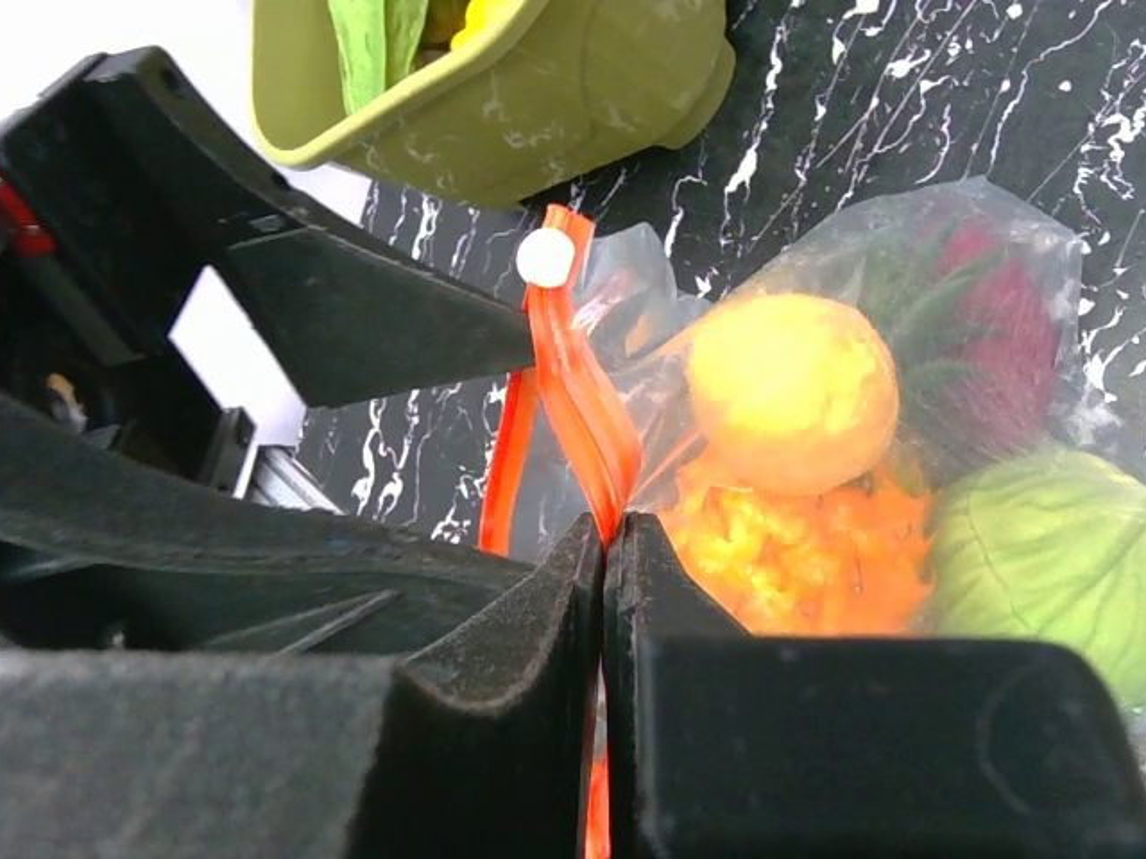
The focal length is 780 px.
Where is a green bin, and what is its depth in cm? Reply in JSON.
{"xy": [591, 79], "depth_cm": 39.2}
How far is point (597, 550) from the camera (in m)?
0.135
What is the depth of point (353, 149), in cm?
43.1
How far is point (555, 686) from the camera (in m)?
0.079
